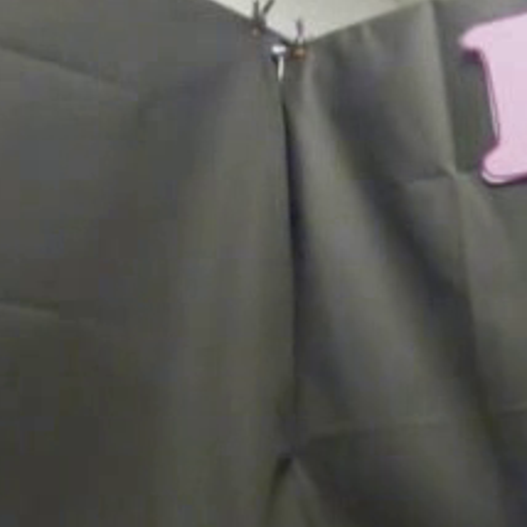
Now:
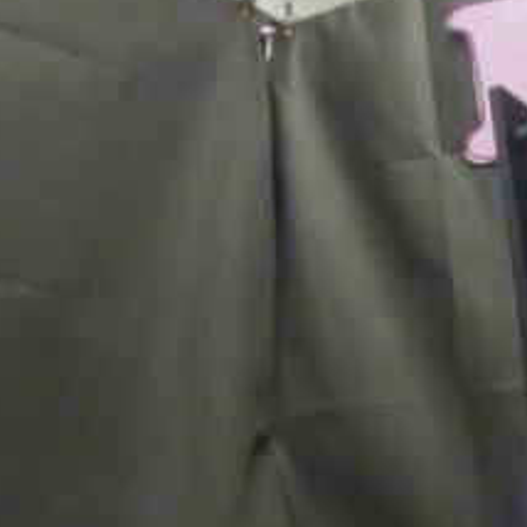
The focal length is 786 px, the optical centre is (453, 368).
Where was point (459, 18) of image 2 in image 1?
[472, 37]
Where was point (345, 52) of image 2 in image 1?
[359, 72]
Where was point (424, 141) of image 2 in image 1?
[440, 161]
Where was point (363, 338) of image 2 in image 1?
[382, 357]
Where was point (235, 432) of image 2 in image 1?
[257, 452]
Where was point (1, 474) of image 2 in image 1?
[27, 498]
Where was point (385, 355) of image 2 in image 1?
[405, 374]
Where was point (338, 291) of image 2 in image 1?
[357, 311]
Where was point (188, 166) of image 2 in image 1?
[205, 187]
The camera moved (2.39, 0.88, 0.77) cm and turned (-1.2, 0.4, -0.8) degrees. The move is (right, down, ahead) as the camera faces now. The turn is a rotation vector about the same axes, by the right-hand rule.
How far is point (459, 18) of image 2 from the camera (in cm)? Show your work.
Same point in image 1: (472, 37)
Lens distortion: too large to triangulate
Depth by eye ≈ 134.6 cm
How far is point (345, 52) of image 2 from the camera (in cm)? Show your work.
Same point in image 1: (359, 72)
Lens distortion: too large to triangulate
Depth by eye ≈ 143.7 cm
